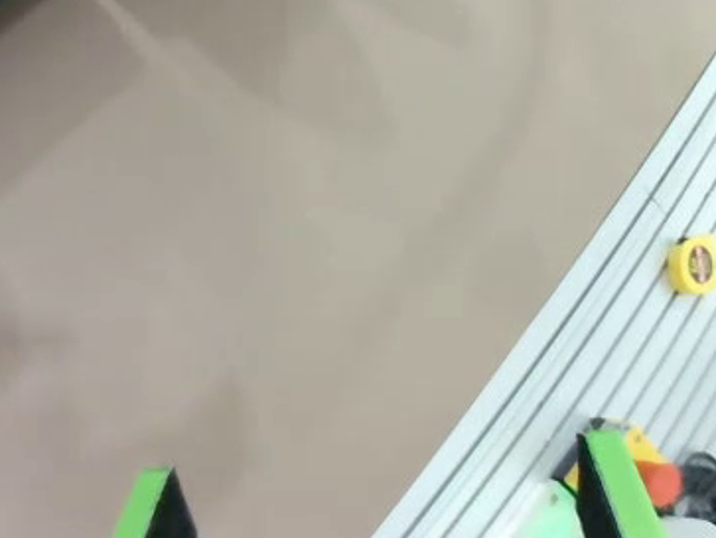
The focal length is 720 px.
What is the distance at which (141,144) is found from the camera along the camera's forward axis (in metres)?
0.370

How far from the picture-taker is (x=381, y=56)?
1.403 ft

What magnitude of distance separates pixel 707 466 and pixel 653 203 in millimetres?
287

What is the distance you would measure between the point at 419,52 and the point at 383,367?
0.198 metres

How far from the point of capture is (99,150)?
0.361m

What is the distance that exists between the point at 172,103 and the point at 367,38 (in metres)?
0.128

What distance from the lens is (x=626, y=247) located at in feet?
2.205

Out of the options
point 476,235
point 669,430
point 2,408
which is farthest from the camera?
point 669,430

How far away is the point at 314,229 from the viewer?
0.405 meters

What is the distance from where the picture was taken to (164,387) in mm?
367

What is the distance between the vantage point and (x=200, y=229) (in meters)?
0.380

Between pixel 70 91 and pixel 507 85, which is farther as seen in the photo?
pixel 507 85

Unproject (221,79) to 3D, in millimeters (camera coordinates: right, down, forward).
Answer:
(-77, -106, 389)

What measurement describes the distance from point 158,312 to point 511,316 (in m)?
0.220

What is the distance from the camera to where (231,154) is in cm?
38.9

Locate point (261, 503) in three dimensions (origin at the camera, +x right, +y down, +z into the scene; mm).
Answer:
(-54, 131, 381)

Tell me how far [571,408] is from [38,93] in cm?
51.7

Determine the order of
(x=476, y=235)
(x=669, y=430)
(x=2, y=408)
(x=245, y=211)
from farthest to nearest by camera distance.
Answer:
1. (x=669, y=430)
2. (x=476, y=235)
3. (x=245, y=211)
4. (x=2, y=408)

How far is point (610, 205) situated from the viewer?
489 millimetres

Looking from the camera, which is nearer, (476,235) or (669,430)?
(476,235)

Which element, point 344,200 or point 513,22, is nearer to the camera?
point 344,200

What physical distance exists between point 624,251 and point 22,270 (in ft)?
1.789

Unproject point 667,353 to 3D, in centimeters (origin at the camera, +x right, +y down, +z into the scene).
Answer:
(31.9, 8.8, 68.7)
